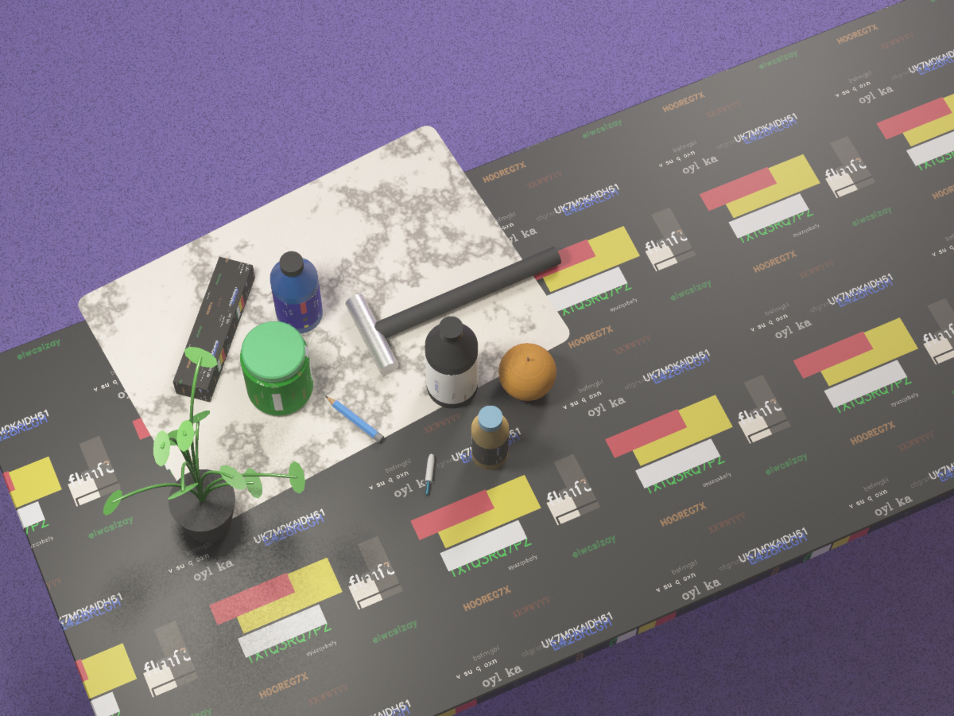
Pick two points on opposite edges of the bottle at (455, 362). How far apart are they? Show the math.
Actual size: about 6.4 cm
Edges: (425, 362), (477, 362)
Apparent size = 477 - 425 = 52 px
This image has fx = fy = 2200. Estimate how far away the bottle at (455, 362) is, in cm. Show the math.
Distance = focal length * actual size / apparent size = 2200 * 6.4 / 52 = 270.8 cm
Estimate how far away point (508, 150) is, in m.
3.71
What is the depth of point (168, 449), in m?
2.43
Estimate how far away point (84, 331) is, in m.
2.88
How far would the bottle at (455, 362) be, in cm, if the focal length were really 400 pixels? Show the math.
Distance = focal length * actual size / apparent size = 400 * 6.4 / 52 = 49.2 cm
